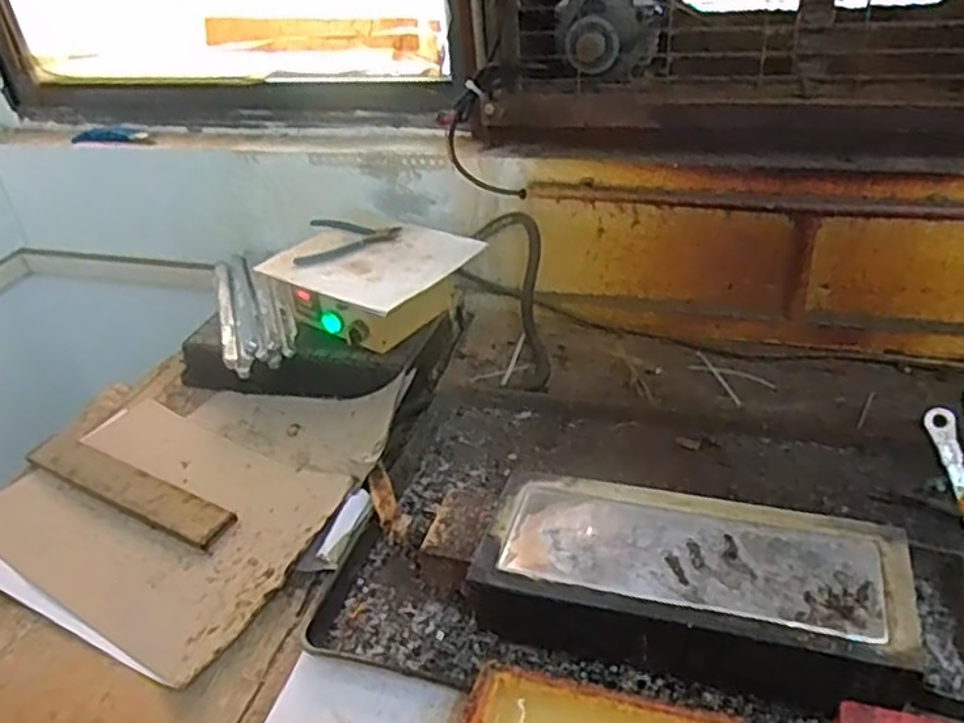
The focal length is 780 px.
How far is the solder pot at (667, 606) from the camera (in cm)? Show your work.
Edges: (472, 559), (922, 629)
Physical span ≈ 38.9 cm
Span in the image = √((922 - 472)² + (629 - 559)²) = 455 px
Depth = focal length · physical span / span in the image = 780 · 38.9 / 455 = 66.7 cm
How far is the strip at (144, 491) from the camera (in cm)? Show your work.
Edges: (38, 446), (219, 533)
Physical span ≈ 23.3 cm
Span in the image = √((219 - 38)² + (533 - 446)²) = 201 px
Depth = focal length · physical span / span in the image = 780 · 23.3 / 201 = 90.4 cm
